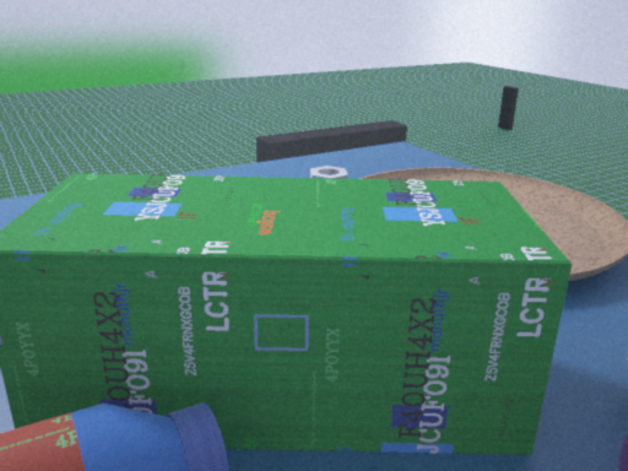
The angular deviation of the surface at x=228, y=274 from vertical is 0 degrees.
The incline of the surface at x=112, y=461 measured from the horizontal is 34 degrees.
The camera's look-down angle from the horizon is 24 degrees.
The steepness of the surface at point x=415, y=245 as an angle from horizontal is 0 degrees.
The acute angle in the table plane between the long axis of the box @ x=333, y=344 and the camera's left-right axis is 1 degree.
